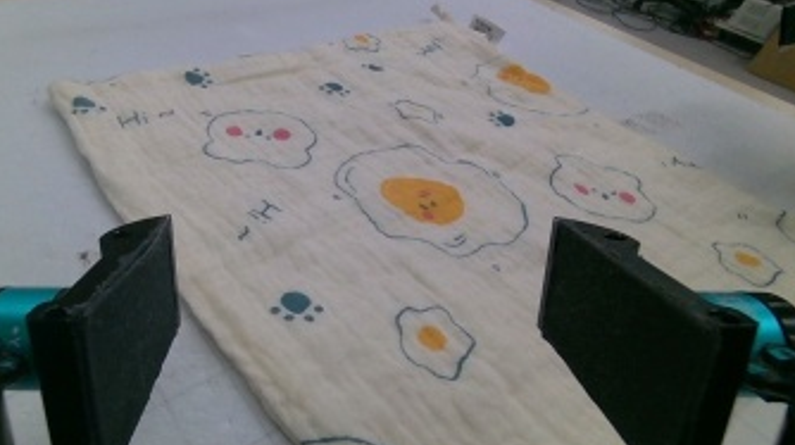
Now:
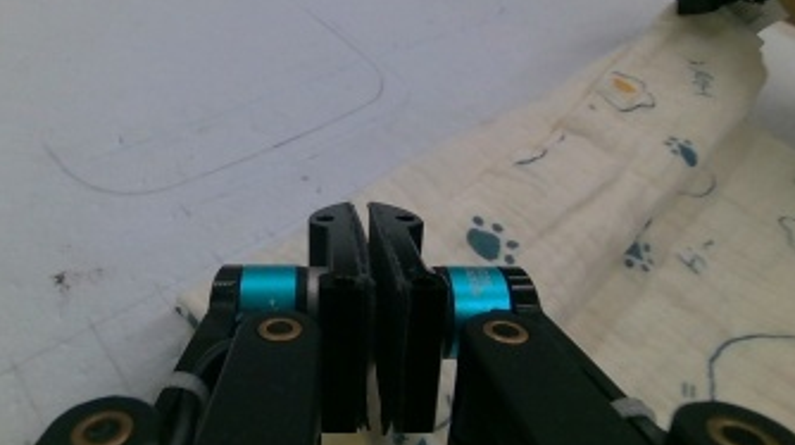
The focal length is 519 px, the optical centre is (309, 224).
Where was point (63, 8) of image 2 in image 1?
[104, 68]
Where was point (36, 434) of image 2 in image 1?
hidden
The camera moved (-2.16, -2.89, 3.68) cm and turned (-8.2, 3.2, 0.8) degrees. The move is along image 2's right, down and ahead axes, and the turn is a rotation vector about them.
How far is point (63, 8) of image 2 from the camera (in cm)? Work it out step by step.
Match in image 1: (104, 68)
Lens distortion: small
Without the rotation = (104, 68) rotated by (8.2, -3.2, -0.8) degrees = (54, -19)
Disparity in y = -19 − 8 = -27 px
Pixels from centre = -19 − 224 = -243 px
Depth = (focal length × move down − pixels from centre × move ahead) / disparity = (519 × (-2.89) − (-243) × 3.68) / (-27) = (-1499.91 − (-894.24)) / (-27) = -605.67 / (-27) = 22.4 cm
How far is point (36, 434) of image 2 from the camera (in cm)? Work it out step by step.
Match in image 1: hidden, so can't triangulate
Depth ≈ 11.7 cm
